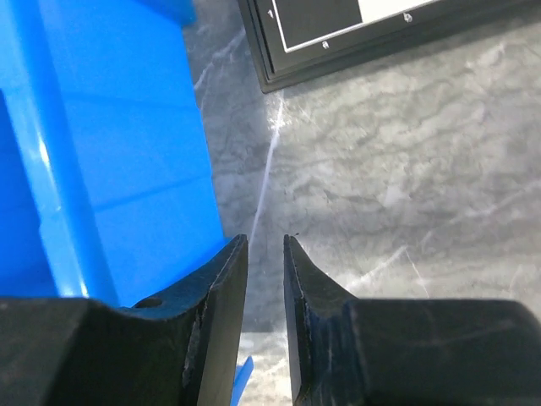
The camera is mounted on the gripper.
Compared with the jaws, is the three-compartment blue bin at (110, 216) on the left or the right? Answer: left
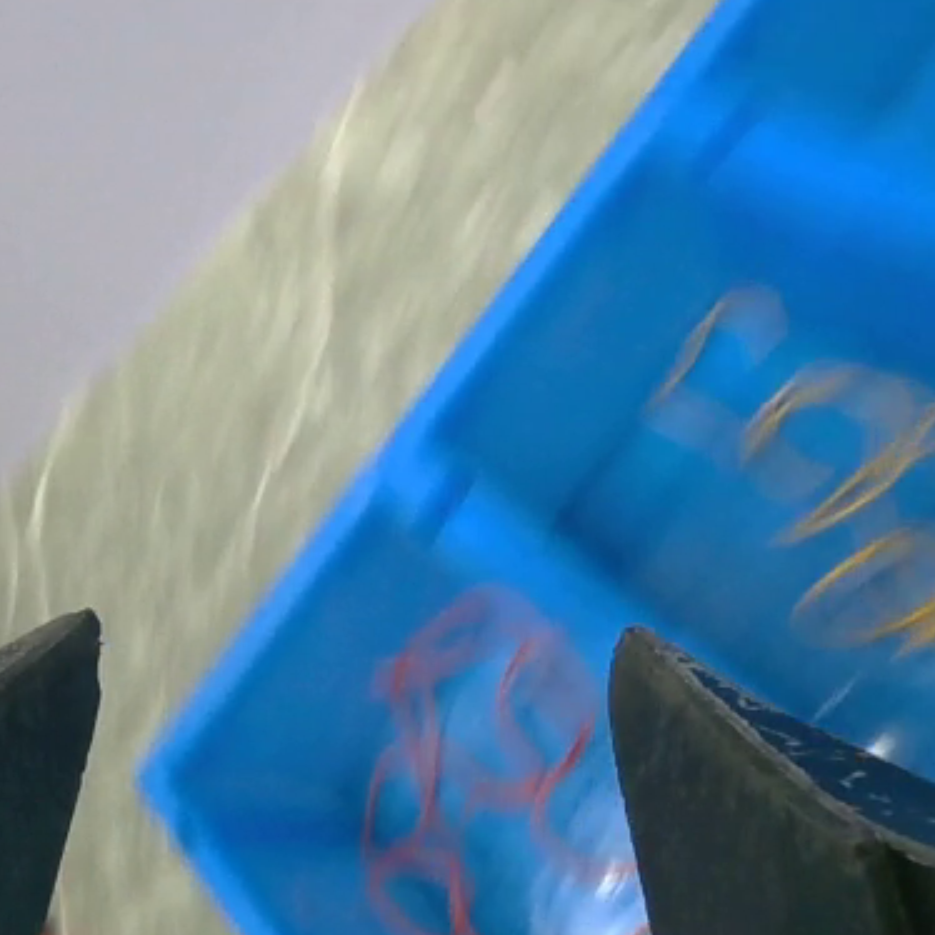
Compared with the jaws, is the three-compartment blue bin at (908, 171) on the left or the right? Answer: right
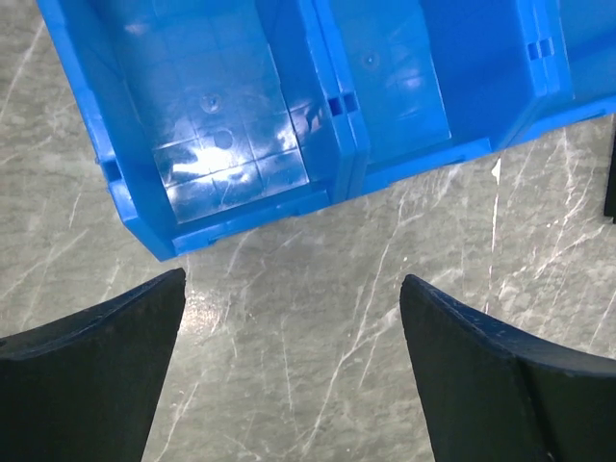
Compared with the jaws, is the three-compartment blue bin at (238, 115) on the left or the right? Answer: left
